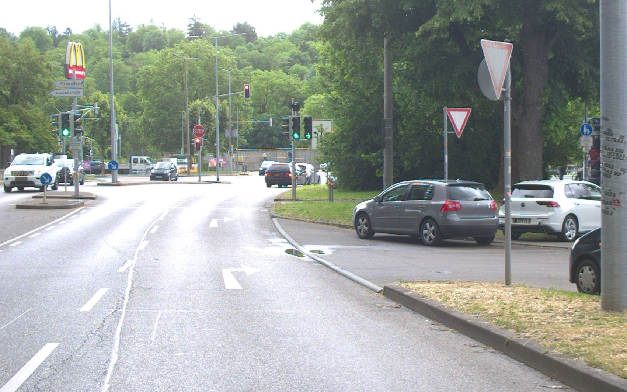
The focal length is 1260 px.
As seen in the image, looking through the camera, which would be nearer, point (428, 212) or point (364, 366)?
point (364, 366)

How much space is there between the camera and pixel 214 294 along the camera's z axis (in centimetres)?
1745

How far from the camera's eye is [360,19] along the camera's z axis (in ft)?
120

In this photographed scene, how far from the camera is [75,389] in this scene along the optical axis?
9441 millimetres

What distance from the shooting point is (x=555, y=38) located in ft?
120

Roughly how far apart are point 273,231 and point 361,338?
20291 mm

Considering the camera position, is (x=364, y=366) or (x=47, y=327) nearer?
(x=364, y=366)

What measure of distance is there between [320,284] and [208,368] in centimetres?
875

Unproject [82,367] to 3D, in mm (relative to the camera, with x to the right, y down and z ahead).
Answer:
(-1957, 1441, 10661)

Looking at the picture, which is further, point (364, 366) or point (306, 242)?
point (306, 242)

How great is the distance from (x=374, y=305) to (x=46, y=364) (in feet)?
21.0

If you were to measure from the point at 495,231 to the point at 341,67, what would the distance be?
29.3m

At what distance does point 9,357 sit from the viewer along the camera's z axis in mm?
11164

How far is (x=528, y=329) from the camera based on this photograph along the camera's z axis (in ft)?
40.1

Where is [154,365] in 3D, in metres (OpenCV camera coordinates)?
(-1.38, 1.46, 10.96)

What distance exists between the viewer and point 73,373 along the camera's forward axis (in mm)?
10276

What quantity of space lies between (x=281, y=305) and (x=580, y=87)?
23725 millimetres

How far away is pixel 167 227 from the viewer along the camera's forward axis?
110 ft

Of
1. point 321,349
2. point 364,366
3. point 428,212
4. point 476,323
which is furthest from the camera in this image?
point 428,212

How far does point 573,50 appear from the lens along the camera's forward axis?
3766 centimetres

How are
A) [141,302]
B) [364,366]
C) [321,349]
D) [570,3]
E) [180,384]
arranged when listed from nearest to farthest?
[180,384] < [364,366] < [321,349] < [141,302] < [570,3]

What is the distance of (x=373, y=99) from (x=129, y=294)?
140 ft

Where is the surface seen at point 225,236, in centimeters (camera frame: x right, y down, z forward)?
(-217, 99, 3109)
